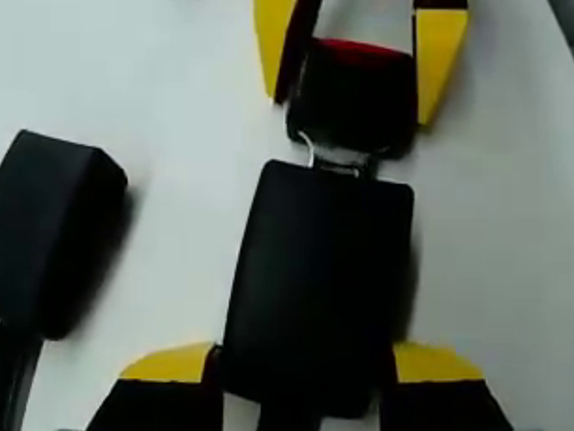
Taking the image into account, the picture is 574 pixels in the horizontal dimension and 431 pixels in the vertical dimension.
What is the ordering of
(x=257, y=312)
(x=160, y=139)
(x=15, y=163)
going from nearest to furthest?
(x=257, y=312)
(x=15, y=163)
(x=160, y=139)

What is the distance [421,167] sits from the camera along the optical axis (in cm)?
15.5

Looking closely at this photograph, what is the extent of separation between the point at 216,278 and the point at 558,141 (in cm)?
16.5

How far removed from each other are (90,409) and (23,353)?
0.034 meters

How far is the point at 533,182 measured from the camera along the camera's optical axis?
149mm

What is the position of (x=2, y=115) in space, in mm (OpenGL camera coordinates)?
(-163, 50, -178)

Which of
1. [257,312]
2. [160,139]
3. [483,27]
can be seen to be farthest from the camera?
[483,27]

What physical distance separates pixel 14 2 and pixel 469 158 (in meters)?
0.337

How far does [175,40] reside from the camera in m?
0.191

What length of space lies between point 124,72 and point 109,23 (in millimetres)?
50

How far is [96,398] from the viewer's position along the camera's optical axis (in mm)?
124

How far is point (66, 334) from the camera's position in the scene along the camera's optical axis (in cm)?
13.3

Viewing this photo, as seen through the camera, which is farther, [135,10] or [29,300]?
[135,10]

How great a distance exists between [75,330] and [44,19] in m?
0.211

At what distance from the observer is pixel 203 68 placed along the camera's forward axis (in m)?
0.182

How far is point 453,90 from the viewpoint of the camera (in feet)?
0.558

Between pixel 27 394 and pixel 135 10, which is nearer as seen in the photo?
pixel 27 394

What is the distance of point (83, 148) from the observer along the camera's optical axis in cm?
13.0

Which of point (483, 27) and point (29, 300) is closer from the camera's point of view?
point (29, 300)

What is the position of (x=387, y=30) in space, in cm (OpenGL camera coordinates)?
(5.3, 9.6, -18.7)

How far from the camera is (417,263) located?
0.140 meters

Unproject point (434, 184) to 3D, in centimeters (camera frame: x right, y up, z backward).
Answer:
(5.9, 1.1, -15.2)

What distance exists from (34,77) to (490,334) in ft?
0.852
